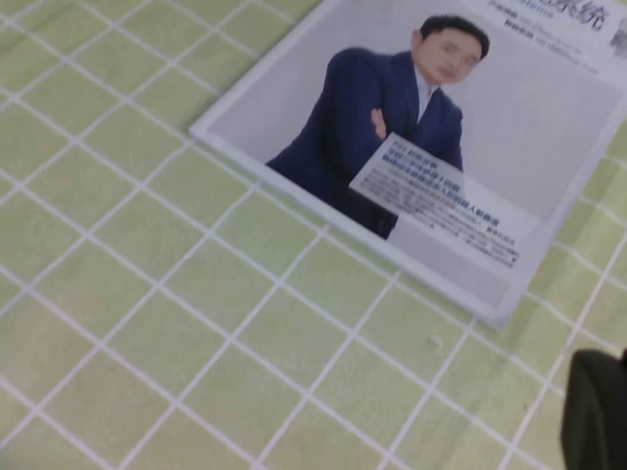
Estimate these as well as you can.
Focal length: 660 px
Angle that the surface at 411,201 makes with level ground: 1 degree
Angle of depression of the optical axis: 61 degrees
